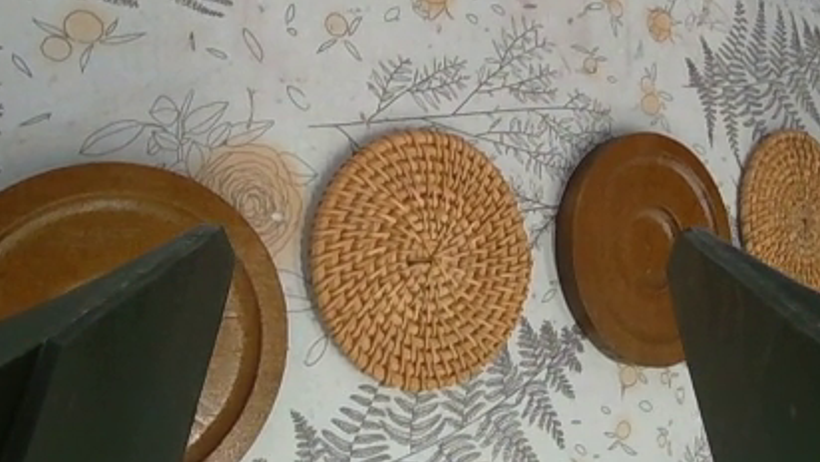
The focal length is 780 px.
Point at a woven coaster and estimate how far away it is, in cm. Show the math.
Position in the image: (418, 243)
Edges: (388, 136), (450, 383)
Apparent size = √((450 − 388)² + (383 − 136)²) = 255 px
True size ≈ 9.7 cm
Depth = focal length × true size / apparent size = 780 × 9.7 / 255 = 29.7 cm
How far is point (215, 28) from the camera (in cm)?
26.8
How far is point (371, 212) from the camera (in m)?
0.28
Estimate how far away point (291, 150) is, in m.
0.28
